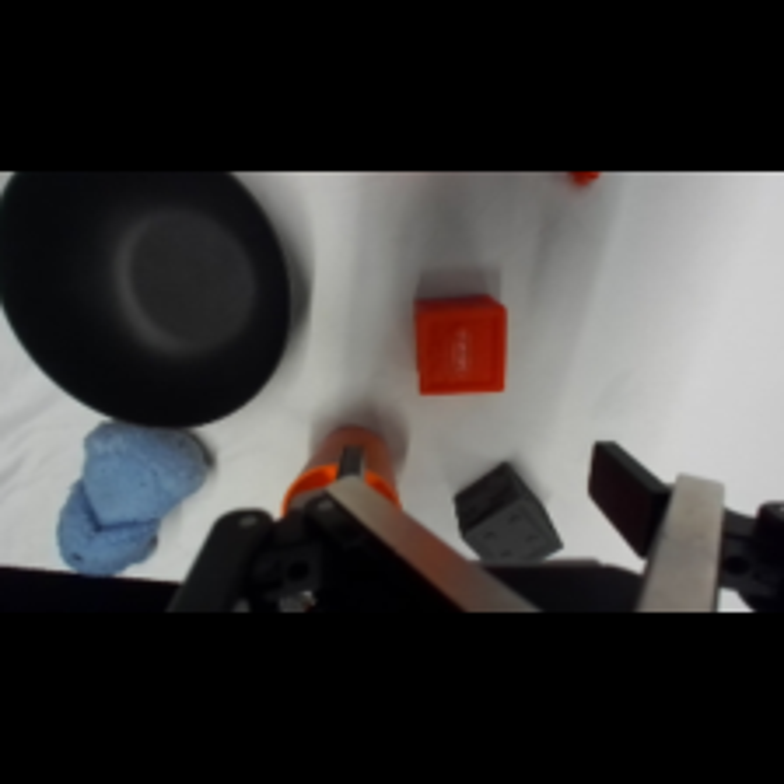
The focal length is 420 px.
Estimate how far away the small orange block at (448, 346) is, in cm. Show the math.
Physical size ~ 5.7 cm
Edges: (418, 346), (505, 346)
Size in the image = 505 - 418 = 87 px
Distance from the camera = focal length * physical size / size in the image = 420 * 5.7 / 87 = 27.5 cm
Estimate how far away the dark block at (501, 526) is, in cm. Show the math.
Physical size ~ 6.0 cm
Edges: (473, 546), (537, 503)
Size in the image = sqrt((537 - 473)**2 + (546 - 503)**2) = 77 px
Distance from the camera = focal length * physical size / size in the image = 420 * 6.0 / 77 = 32.7 cm
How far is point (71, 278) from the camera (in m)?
0.287
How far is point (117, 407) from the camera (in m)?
0.286
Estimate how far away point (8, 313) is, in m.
0.260
